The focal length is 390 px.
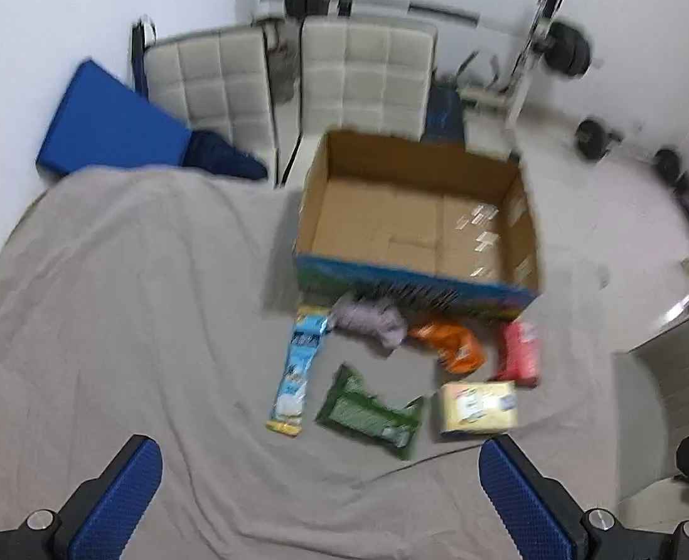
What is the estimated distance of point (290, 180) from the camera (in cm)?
115.6

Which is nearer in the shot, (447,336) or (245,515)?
(245,515)

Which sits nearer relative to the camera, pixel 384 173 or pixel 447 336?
pixel 447 336

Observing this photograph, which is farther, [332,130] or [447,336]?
[332,130]

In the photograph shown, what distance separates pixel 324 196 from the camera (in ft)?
2.108

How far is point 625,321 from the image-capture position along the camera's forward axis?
4.647 ft

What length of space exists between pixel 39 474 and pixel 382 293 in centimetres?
56.7

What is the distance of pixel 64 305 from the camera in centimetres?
51.3

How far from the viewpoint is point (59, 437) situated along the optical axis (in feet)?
1.324

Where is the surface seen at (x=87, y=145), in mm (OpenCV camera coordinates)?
(-572, -327, 698)

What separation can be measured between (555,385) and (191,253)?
1.971 feet

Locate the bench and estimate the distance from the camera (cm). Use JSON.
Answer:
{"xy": [117, 299], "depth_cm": 52.9}

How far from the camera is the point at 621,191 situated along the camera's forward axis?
191.6cm

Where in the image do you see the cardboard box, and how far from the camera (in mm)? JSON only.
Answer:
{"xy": [413, 226], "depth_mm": 632}

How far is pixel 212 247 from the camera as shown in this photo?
592 millimetres

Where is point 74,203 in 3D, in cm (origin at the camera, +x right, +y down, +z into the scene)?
(-52.3, -16.7, 61.3)

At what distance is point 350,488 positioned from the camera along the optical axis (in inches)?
16.52

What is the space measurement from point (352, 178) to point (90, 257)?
483mm

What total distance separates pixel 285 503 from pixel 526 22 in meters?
2.358
